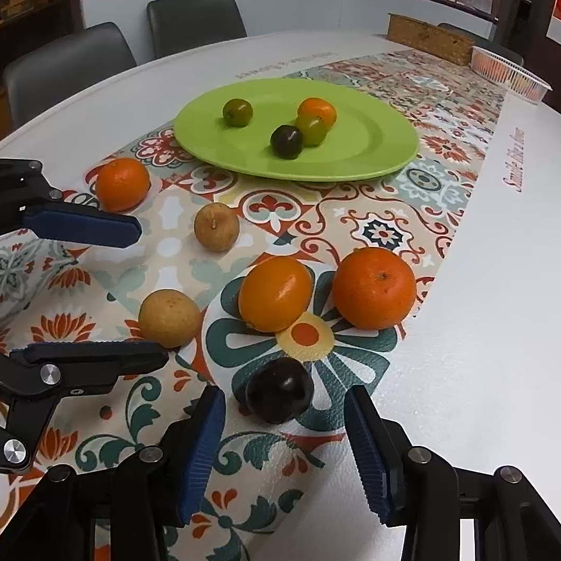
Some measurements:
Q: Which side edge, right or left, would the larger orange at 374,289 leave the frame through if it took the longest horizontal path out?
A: left
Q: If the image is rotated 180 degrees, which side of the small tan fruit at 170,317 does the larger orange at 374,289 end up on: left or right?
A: left
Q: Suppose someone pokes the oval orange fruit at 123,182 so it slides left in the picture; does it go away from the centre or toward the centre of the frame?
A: away from the centre
